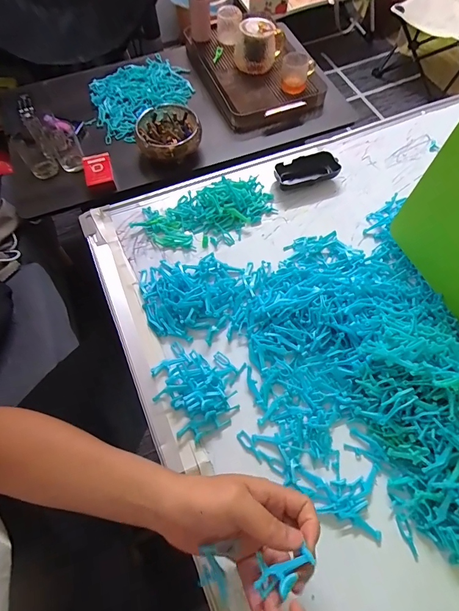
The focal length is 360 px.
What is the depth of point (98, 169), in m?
0.781
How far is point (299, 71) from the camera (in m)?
0.799
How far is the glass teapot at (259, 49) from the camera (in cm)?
84.4
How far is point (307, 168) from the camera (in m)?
0.590
